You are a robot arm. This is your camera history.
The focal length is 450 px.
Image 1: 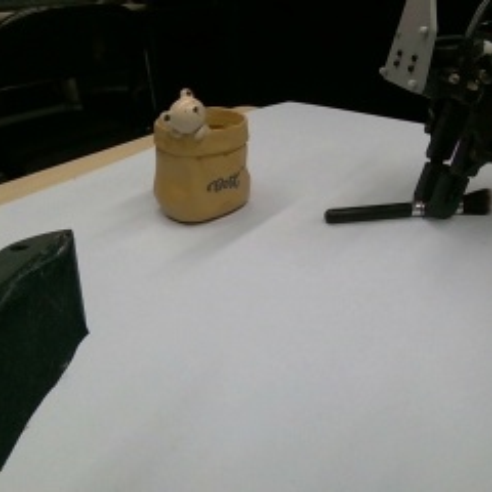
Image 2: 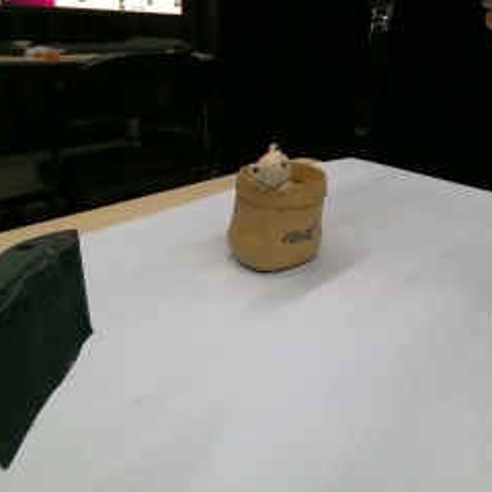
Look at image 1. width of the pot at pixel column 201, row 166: 7 centimeters.
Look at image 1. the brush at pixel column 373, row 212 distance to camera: 38 centimeters.
